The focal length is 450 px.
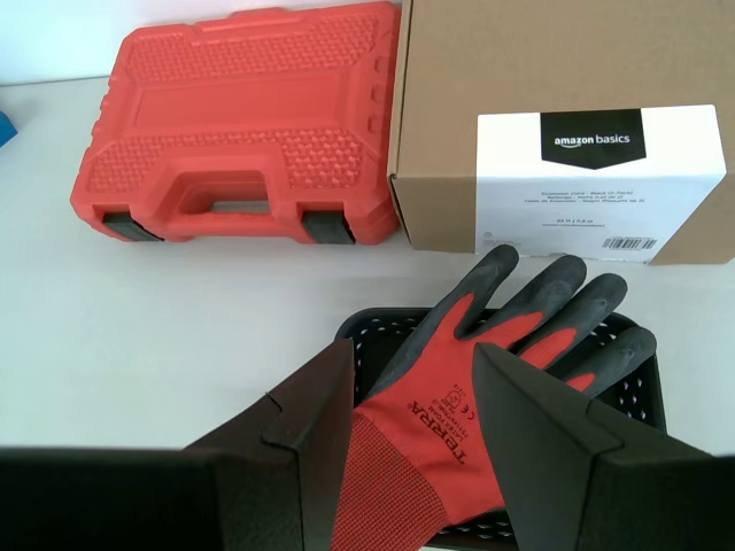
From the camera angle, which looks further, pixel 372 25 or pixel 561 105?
pixel 372 25

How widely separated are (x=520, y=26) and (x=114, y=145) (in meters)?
0.324

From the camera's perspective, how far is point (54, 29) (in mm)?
440

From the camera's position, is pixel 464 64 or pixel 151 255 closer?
pixel 464 64

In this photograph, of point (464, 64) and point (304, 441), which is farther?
point (464, 64)

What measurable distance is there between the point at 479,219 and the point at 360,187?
0.276 feet

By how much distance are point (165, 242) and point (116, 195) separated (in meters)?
0.067

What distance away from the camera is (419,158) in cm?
25.5

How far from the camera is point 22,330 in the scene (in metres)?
0.409

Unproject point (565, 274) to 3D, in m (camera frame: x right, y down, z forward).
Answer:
(0.105, -0.002, 0.245)

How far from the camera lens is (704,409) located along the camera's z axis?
0.280 meters

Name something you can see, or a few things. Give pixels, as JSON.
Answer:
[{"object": "glove", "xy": [505, 339]}]

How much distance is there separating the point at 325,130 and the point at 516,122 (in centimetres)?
14.2

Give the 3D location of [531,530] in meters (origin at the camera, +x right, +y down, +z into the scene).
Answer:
(0.027, 0.043, 0.075)

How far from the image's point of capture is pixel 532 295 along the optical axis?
247 millimetres

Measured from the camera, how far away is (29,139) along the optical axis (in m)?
0.488

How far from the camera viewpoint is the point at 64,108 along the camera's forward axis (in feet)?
1.615

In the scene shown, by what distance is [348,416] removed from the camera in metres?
0.093
